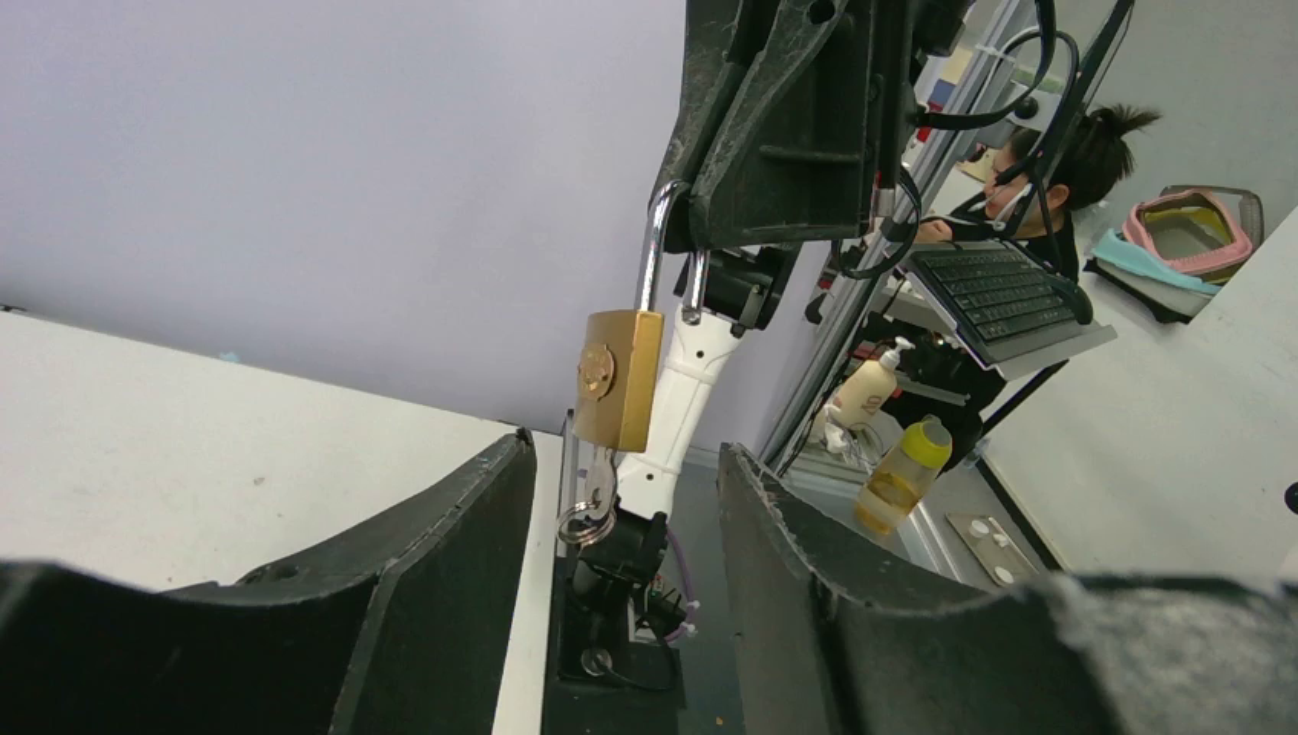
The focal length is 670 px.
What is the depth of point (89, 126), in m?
0.705
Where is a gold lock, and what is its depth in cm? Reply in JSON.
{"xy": [628, 363], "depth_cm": 13.7}
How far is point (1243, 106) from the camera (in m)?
2.155
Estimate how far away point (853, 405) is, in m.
1.200
